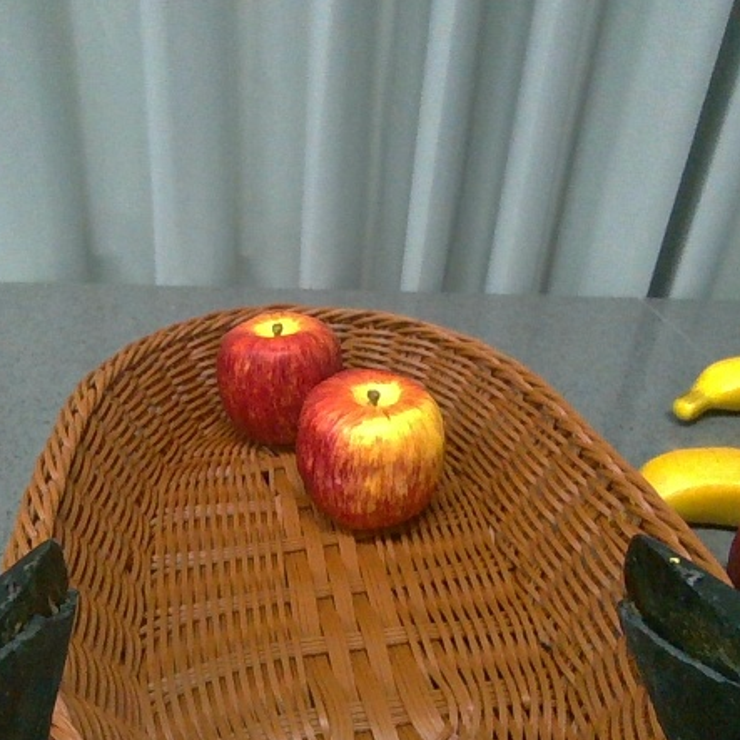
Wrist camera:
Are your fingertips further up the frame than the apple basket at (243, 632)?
Yes.
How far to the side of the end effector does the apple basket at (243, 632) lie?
Left 21 millimetres.
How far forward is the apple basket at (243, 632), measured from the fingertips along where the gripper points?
108 millimetres.
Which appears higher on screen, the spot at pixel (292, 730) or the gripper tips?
The gripper tips.
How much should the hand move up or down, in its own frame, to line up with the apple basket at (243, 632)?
Down 141 millimetres.
